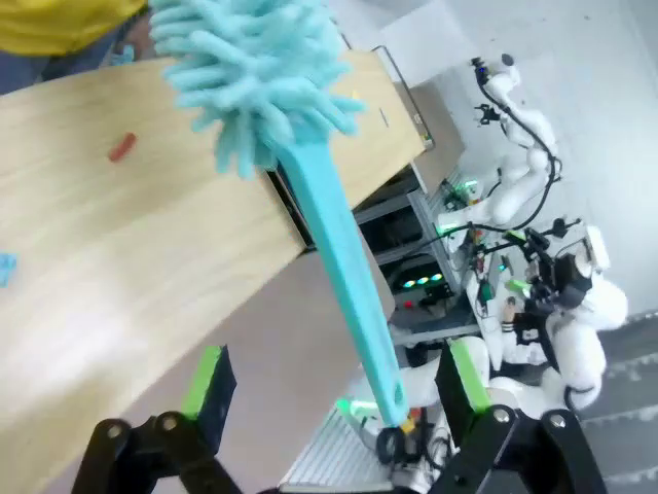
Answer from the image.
more remote of the point at <520, 183> and the point at <160, 298>	The point at <520, 183>.
more distant: the point at <390, 49> or the point at <622, 320>	The point at <390, 49>.
the point at <562, 106> camera distance	2.50m.
the point at <380, 208> depth estimate	1.95m.
the point at <390, 49> / the point at <160, 298> distance	2.15m.
the point at <582, 62> camera depth	2.23m.
